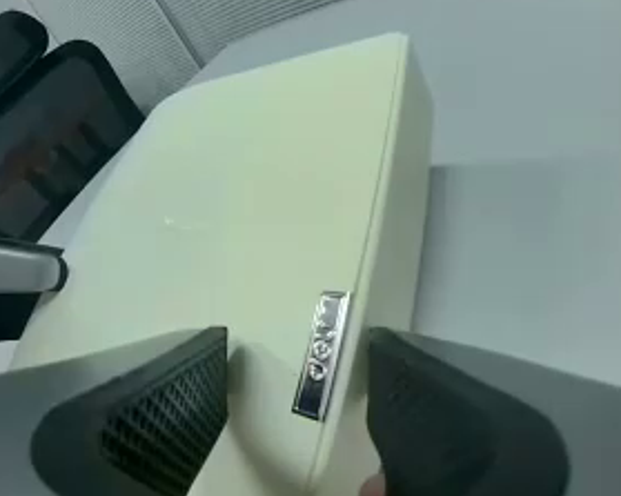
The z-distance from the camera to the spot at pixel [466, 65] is 29.5 cm.
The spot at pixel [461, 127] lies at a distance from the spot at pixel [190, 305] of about 24.0 cm.
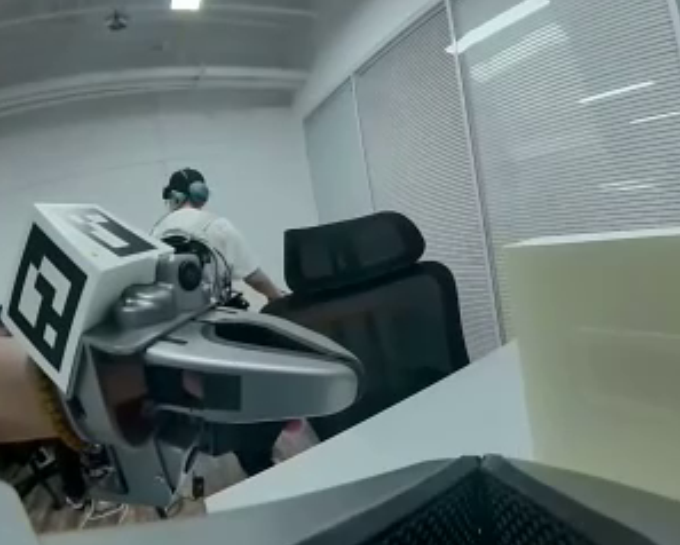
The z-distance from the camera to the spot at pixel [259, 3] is 292.4 cm.
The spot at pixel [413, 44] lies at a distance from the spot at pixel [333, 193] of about 150.3 cm.
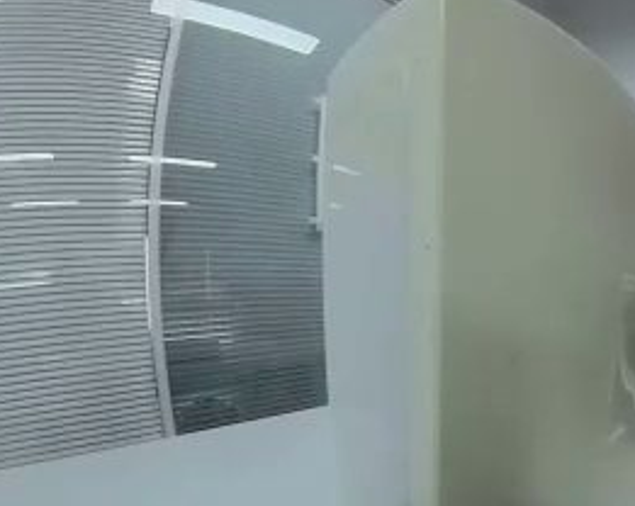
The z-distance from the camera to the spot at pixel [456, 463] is 6.9 cm.
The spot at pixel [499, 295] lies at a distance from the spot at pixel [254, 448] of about 59.6 cm.
